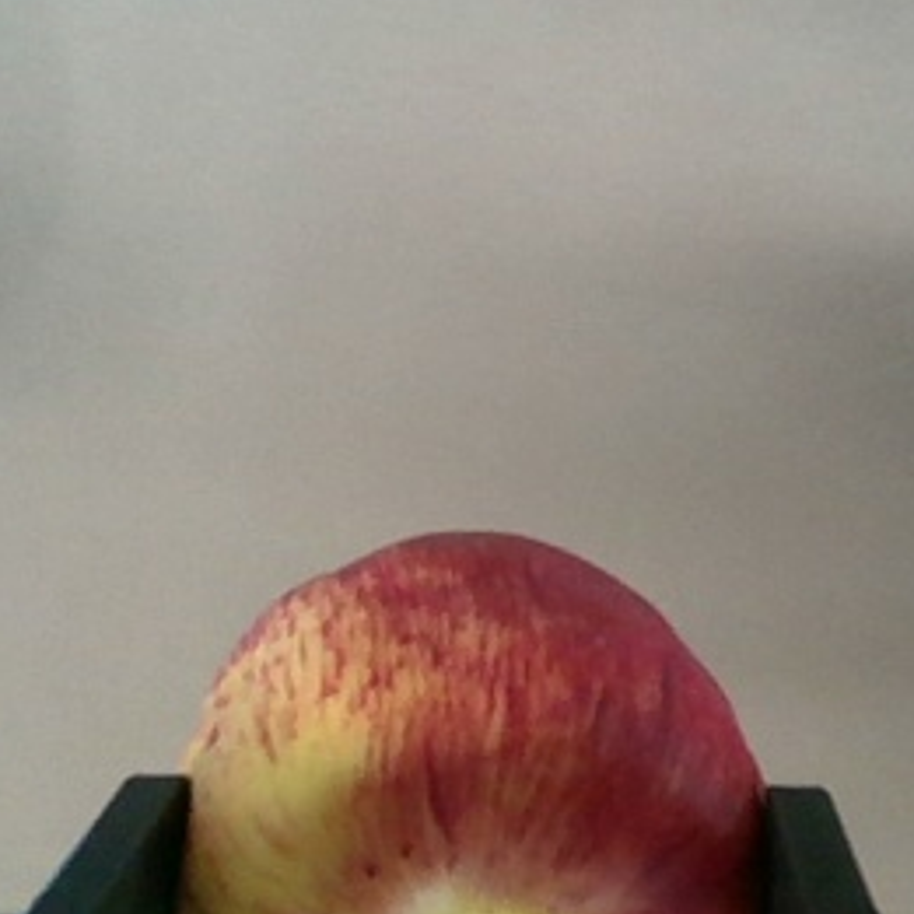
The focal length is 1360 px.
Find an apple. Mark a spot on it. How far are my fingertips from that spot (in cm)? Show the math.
Where the fingertips would meet: pixel (475, 892), depth ≈ 16.4 cm
Apple: pixel (467, 908), depth ≈ 13.6 cm
Forward = object depth - fingertip depth = 13.6 - 16.4 = -2.8 cm
Right of the fingertips ≈ 0.1 cm
Down from the fingertips ≈ -0.9 cm
Distance = √(forward² + right² + down²) = √((-2.8)² + 0.1² + (-0.9)²) = 2.9 cm
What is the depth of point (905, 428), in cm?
44.5
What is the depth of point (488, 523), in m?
0.452
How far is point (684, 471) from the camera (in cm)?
44.7
